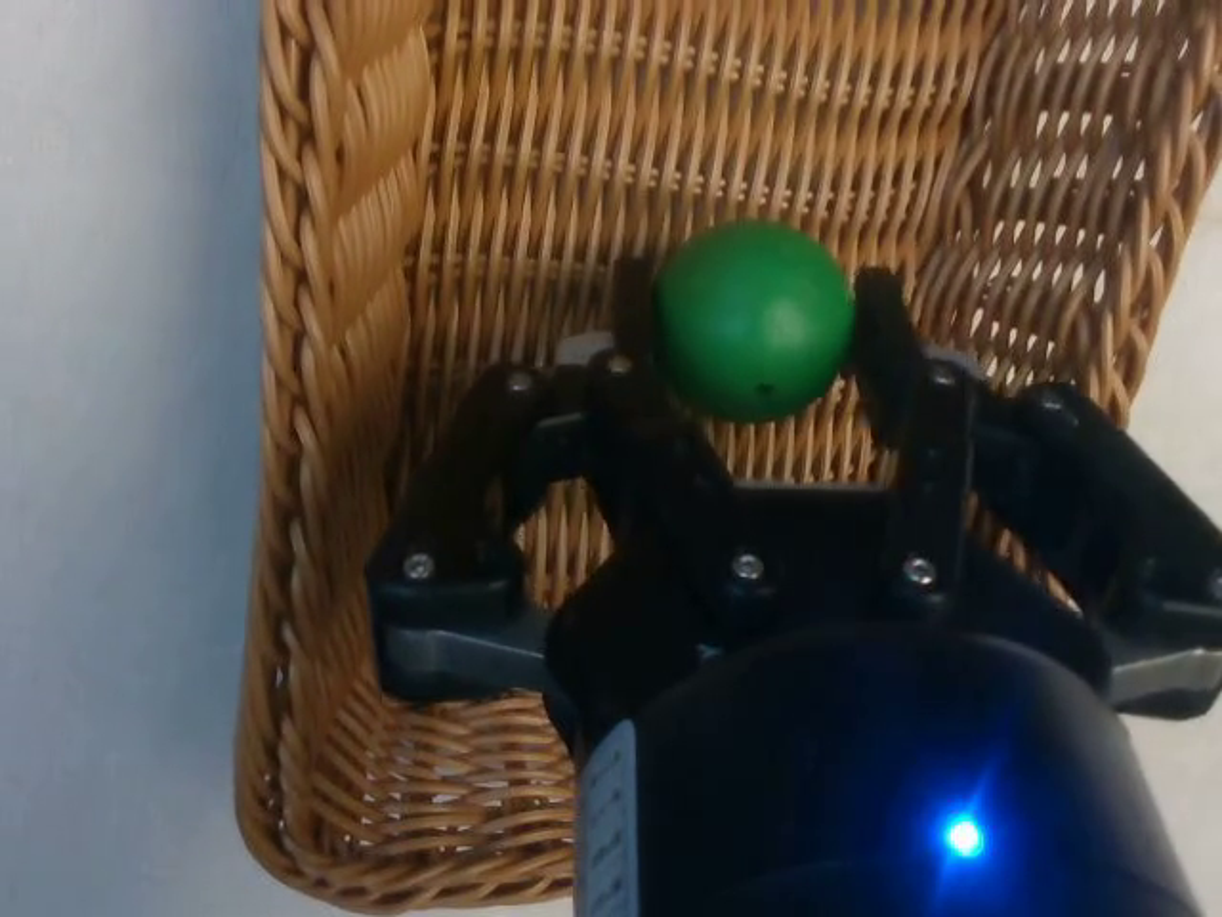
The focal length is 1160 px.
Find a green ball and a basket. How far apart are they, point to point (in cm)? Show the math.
Green ball: at (755, 319), depth ≈ 21.0 cm
Basket: at (344, 381), depth ≈ 23.3 cm
Offset in the image plane ≈ 8.0 cm
Depth offset = 23.3 − 21.0 = 2.3 cm
Straight-line distance = √(offset in the image plane² + depth offset²) = √(8.0² + 2.3²) = 8.3 cm
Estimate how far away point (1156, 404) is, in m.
0.333
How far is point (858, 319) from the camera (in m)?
0.218
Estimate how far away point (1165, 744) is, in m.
0.388
